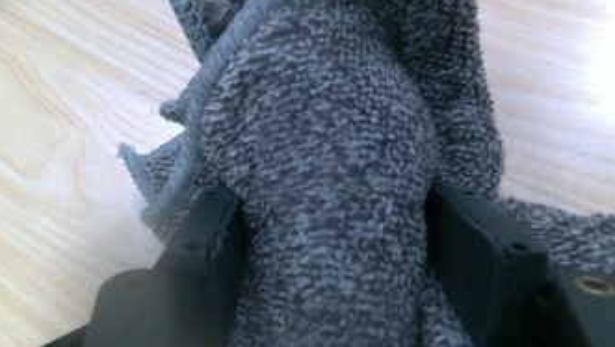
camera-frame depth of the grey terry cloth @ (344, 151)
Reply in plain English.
Somewhere near 0.079 metres.
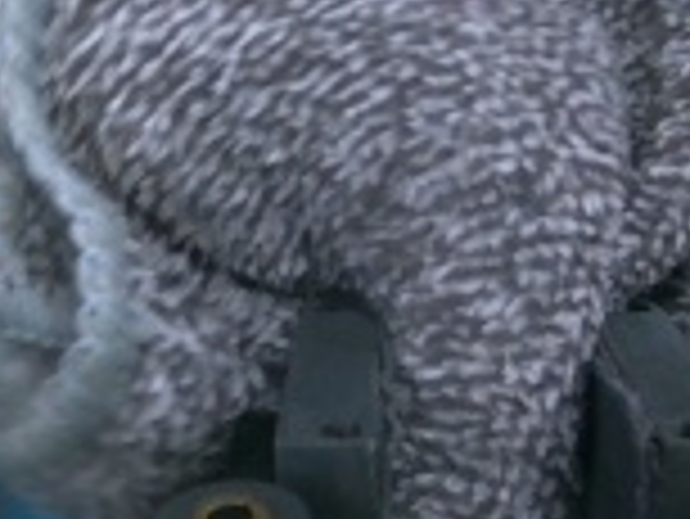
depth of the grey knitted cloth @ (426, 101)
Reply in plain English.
Somewhere near 0.075 metres.
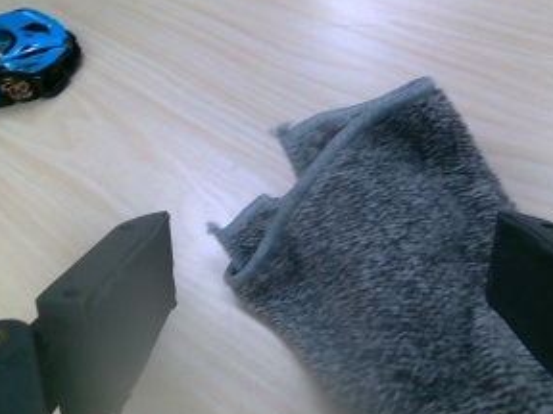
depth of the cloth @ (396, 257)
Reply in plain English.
Somewhere near 0.133 metres.
